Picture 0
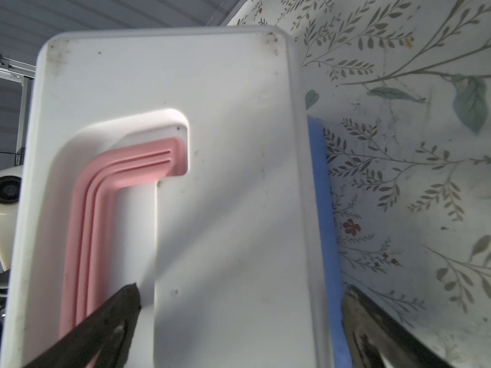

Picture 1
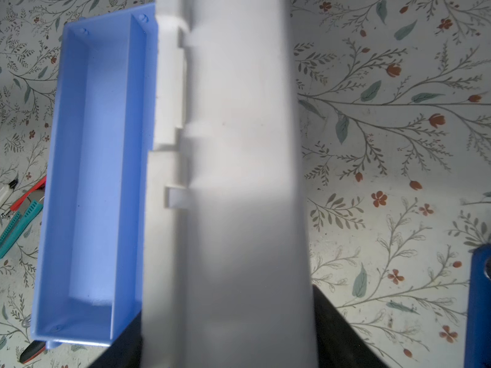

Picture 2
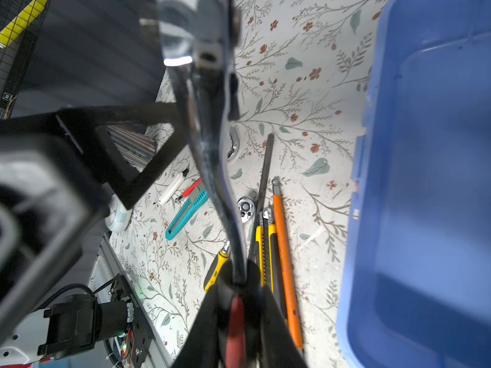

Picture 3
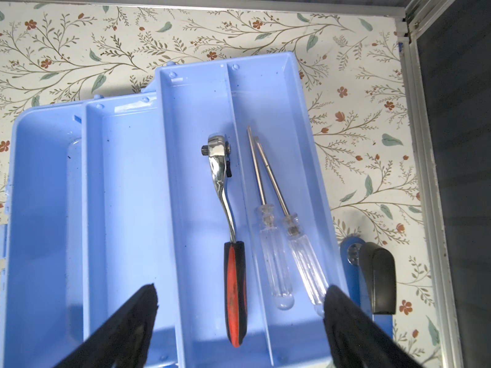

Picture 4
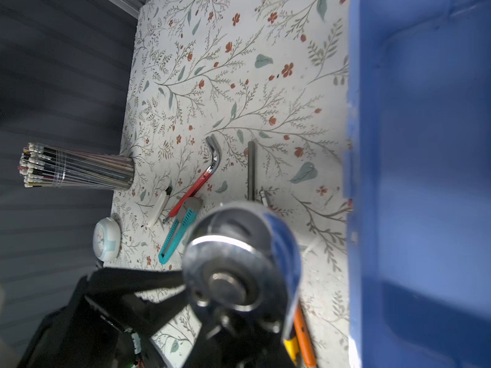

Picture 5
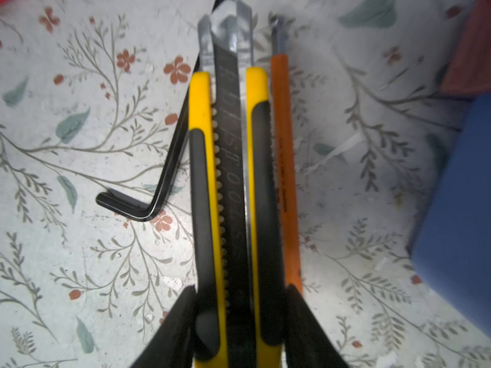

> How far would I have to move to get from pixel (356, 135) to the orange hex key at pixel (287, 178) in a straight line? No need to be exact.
approx 52 mm
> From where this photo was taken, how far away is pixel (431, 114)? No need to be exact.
I'd say 127 mm.
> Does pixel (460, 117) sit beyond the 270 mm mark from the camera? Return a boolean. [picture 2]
False
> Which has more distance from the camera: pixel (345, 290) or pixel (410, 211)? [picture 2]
Pixel (410, 211) is further.
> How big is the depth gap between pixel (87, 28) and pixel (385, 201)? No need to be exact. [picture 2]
By about 308 mm.
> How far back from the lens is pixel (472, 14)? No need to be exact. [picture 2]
Approximately 167 mm.
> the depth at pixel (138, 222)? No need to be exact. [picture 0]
The camera is 101 mm from pixel (138, 222).
